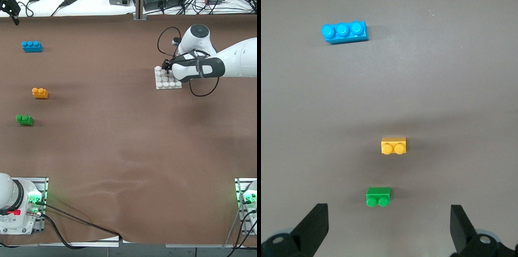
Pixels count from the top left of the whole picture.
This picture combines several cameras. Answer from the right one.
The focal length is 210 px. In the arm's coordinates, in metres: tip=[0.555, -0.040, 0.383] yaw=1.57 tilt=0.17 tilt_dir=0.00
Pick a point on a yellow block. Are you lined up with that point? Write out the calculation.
Yellow block: at (394, 146)
Spot straight below the gripper: (399, 116)
Offset right in the image ≈ -0.014 m
Offset up in the image ≈ -0.068 m
Image right, in the arm's axes = (cos(yaw), sin(yaw)) = (cos(1.57), sin(1.57)) = (0.001, 1.000)
Image up, in the arm's axes = (-sin(yaw), cos(yaw)) = (-1.000, 0.001)
Move = offset right × image right + offset up × image up = -0.014 × (0.001, 1.000) + (-0.068) × (-1.000, 0.001) = (0.068, -0.014) m
Goal = tip + move = (0.555, -0.040) + (0.068, -0.014) = (0.623, -0.054) m
Distance to move = √(0.068² + (-0.014)²) = 0.069 m
Lined up (within 0.02 m)? 0.069 ≥ 0.02, so no
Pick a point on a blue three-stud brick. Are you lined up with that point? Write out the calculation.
Blue three-stud brick: at (344, 31)
Spot straight below the gripper: (399, 116)
Offset right in the image ≈ -0.112 m
Offset up in the image ≈ 0.198 m
Image right, in the arm's axes = (cos(yaw), sin(yaw)) = (cos(1.57), sin(1.57)) = (0.001, 1.000)
Image up, in the arm's axes = (-sin(yaw), cos(yaw)) = (-1.000, 0.001)
Move = offset right × image right + offset up × image up = -0.112 × (0.001, 1.000) + 0.198 × (-1.000, 0.001) = (-0.198, -0.112) m
Goal = tip + move = (0.555, -0.040) + (-0.198, -0.112) = (0.357, -0.152) m
Distance to move = √((-0.198)² + (-0.112)²) = 0.227 m
Lined up (within 0.02 m)? 0.227 ≥ 0.02, so no
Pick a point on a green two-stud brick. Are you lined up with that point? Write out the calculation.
Green two-stud brick: at (378, 196)
Spot straight below the gripper: (399, 116)
Offset right in the image ≈ -0.058 m
Offset up in the image ≈ -0.207 m
Image right, in the arm's axes = (cos(yaw), sin(yaw)) = (cos(1.57), sin(1.57)) = (0.001, 1.000)
Image up, in the arm's axes = (-sin(yaw), cos(yaw)) = (-1.000, 0.001)
Move = offset right × image right + offset up × image up = -0.058 × (0.001, 1.000) + (-0.207) × (-1.000, 0.001) = (0.207, -0.058) m
Goal = tip + move = (0.555, -0.040) + (0.207, -0.058) = (0.762, -0.098) m
Distance to move = √(0.207² + (-0.058)²) = 0.215 m
Lined up (within 0.02 m)? 0.215 ≥ 0.02, so no
